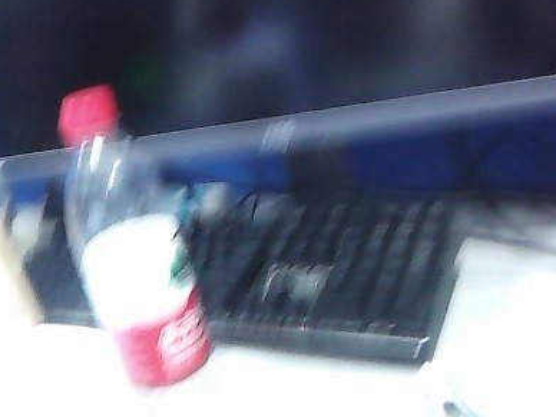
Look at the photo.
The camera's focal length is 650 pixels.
Input: how far till the fingertips are even with the keyboard at column 330, row 272
Output: 29.6 centimeters
Input: Where in the image do you see a red-capped bottle, and how far from the camera (in centimeters)?
Output: column 132, row 257, 39.1 centimeters
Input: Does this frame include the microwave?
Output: no
